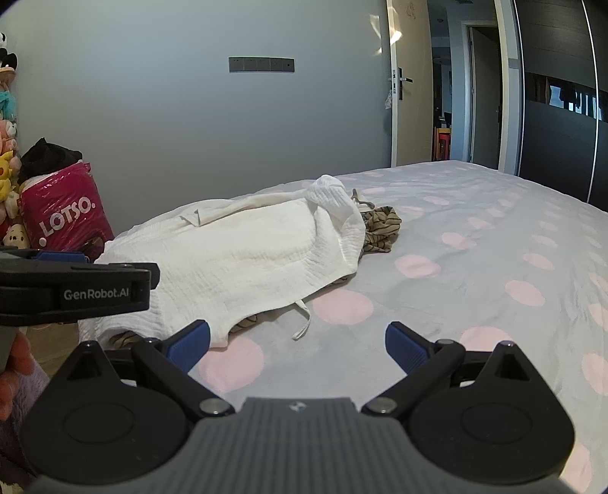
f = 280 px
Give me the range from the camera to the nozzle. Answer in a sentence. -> I can't see the nozzle here.
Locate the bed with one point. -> (494, 266)
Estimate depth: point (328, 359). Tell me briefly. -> 25.1 cm.
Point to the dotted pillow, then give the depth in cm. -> This image doesn't seem to have a dotted pillow in it.
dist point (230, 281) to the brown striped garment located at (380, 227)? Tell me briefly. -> 24.1 cm
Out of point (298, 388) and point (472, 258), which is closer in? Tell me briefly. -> Point (298, 388), by the look of it.
